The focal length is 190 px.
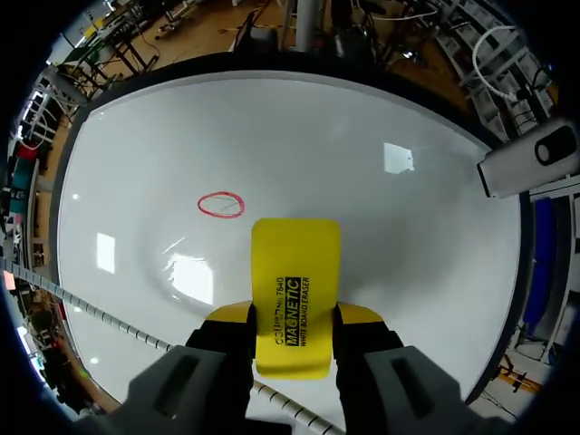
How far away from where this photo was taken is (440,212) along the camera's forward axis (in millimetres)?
158

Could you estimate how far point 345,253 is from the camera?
0.151m

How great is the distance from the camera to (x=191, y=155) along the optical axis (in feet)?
0.503

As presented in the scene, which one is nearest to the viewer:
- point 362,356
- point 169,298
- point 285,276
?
point 362,356

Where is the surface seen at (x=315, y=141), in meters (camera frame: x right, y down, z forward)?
(0.019, -0.071, 0.158)

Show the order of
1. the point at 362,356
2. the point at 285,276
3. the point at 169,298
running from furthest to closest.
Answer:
the point at 169,298
the point at 285,276
the point at 362,356

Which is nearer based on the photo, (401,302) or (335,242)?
(335,242)

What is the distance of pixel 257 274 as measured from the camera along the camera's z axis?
95mm

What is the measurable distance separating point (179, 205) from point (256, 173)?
7.6 centimetres

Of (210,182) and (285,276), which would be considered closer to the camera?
(285,276)

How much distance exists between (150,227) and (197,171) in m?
0.072

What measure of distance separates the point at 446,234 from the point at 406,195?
68 millimetres

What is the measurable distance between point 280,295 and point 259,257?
2.3cm

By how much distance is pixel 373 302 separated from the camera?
0.489 ft

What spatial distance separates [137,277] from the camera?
14.2 cm

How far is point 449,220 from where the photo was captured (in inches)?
6.20

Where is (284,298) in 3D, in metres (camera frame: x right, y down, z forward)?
(-0.005, 0.040, 0.093)

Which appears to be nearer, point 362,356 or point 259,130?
point 362,356

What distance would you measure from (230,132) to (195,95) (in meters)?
0.079

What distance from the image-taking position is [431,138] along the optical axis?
0.164 m

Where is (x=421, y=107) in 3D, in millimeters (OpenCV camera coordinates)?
(159, -143, 167)

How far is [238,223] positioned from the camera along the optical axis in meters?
0.150

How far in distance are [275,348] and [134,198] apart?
0.634 ft
